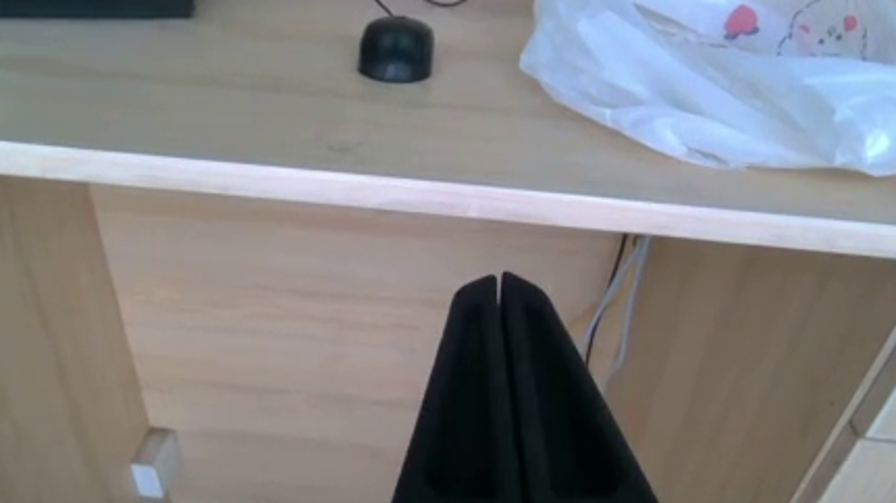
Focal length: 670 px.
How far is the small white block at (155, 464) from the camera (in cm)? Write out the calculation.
Real size ≈ 12.2 cm
Edge pixels: (143, 498), (168, 430)
Size in pixels = √((168 − 143)² + (498 − 430)²) = 72 px
Depth = focal length × real size ÷ size in pixels = 670 × 12.2 ÷ 72 = 113.5 cm
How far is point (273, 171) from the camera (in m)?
0.34
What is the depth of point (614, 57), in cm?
39.7
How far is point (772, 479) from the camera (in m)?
0.52
